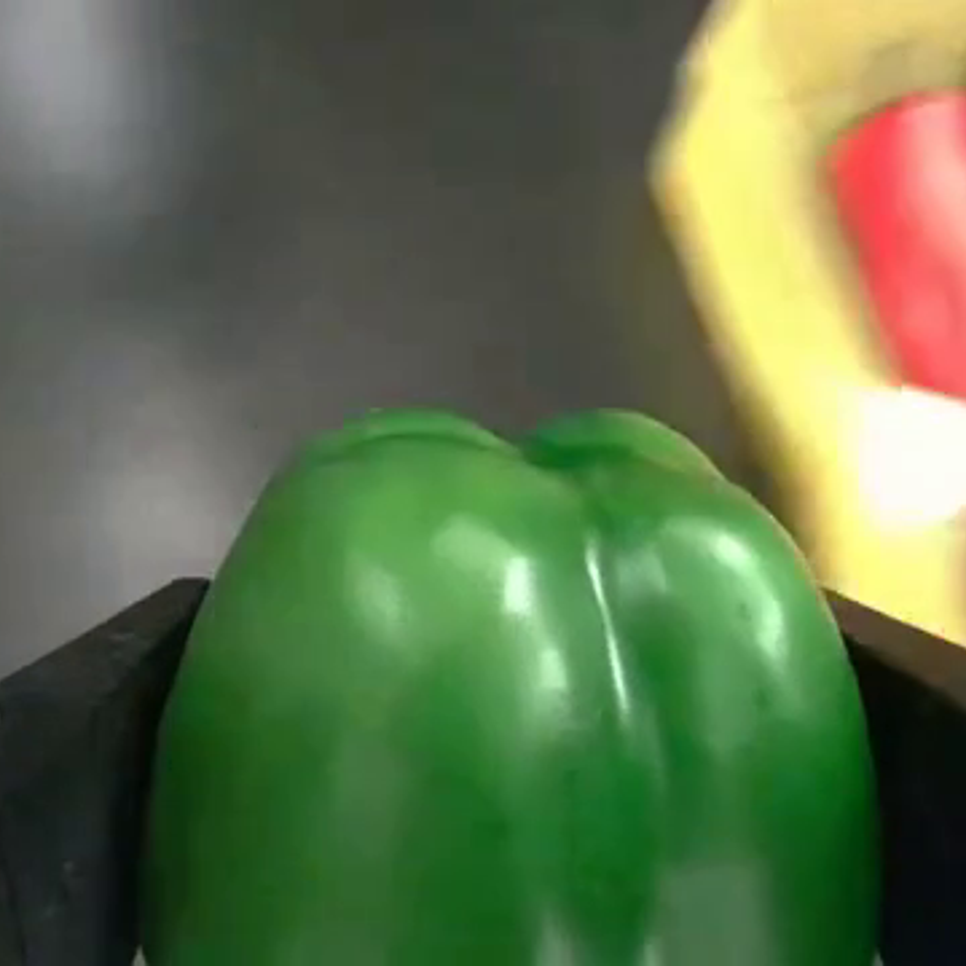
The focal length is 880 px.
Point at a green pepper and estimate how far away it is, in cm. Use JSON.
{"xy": [516, 752], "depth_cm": 6.8}
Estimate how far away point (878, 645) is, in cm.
8.6
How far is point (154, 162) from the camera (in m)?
0.269
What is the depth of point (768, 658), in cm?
7.4
